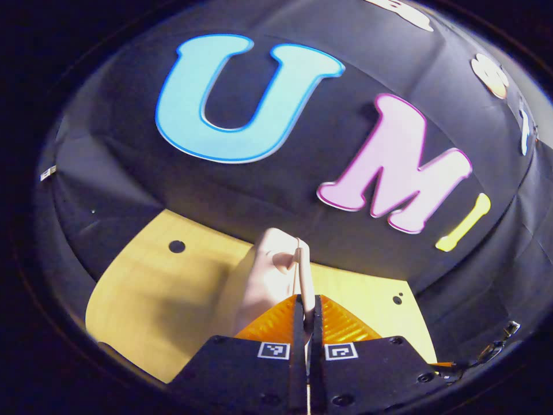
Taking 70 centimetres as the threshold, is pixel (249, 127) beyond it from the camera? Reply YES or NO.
NO

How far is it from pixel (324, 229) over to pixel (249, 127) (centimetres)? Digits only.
35.1

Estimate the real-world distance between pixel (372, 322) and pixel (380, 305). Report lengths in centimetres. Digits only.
10.2

